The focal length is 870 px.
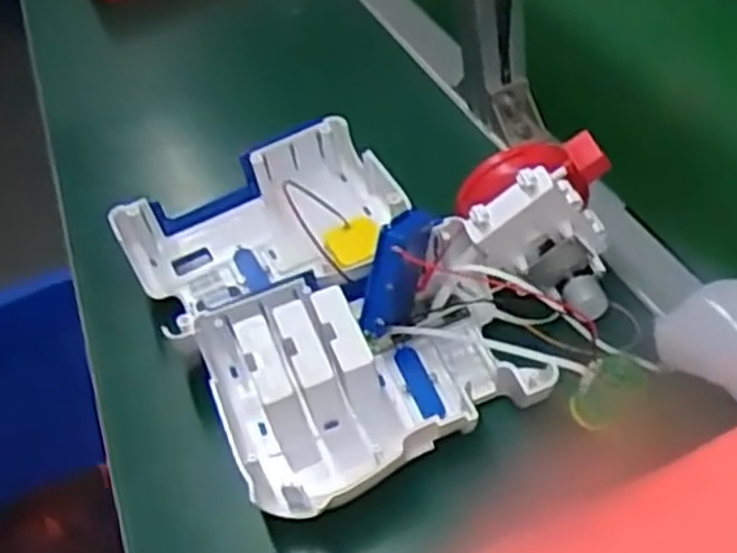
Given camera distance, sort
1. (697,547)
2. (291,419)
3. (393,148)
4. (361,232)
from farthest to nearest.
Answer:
(393,148), (361,232), (291,419), (697,547)

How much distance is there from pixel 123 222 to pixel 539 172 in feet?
0.95

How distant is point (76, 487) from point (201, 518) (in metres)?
0.52

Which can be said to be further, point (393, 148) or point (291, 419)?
point (393, 148)

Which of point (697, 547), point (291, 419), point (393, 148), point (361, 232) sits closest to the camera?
point (697, 547)

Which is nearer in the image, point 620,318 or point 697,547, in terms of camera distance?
point 697,547

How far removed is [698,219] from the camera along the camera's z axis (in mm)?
1213

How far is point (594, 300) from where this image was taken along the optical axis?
526mm

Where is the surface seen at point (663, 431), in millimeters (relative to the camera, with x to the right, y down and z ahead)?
(171, 90, 495)

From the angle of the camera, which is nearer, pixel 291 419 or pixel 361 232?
pixel 291 419

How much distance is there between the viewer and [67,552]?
104.0 centimetres

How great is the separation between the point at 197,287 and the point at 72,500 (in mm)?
533

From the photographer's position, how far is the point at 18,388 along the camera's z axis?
3.001 ft

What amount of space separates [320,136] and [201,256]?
122mm

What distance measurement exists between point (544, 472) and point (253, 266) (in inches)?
9.75

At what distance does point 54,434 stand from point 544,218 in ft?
2.21

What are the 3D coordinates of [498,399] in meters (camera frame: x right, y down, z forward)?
(0.078, 0.074, 0.516)

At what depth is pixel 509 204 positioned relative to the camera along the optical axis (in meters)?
0.51

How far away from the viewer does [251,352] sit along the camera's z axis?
489 mm

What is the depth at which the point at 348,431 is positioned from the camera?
1.689ft

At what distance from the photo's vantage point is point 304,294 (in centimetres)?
52.3

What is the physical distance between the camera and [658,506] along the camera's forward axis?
428mm

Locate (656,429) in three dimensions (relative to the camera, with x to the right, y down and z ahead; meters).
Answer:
(0.167, 0.089, 0.497)
